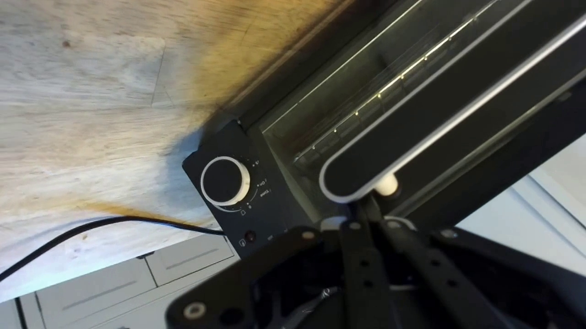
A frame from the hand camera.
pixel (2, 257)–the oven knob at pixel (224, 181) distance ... 22.8 cm
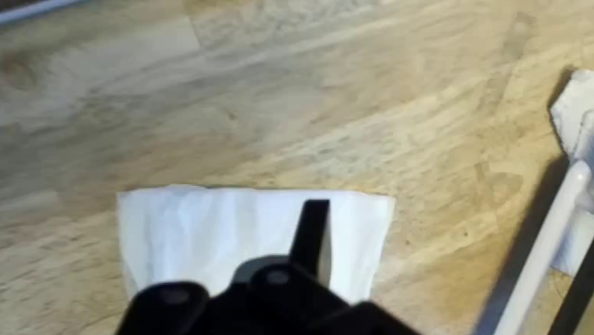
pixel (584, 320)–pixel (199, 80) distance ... 38.2 cm
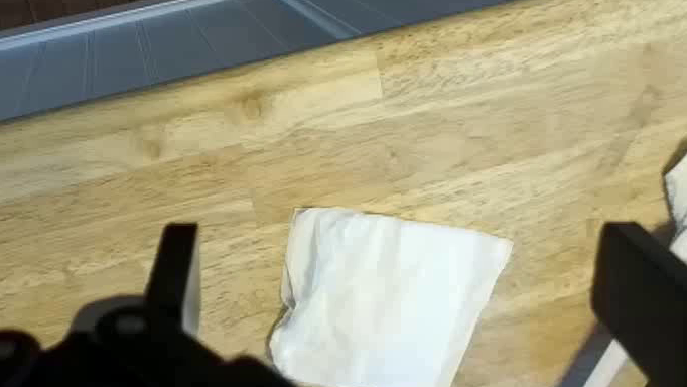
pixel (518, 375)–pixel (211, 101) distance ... 34.1 cm
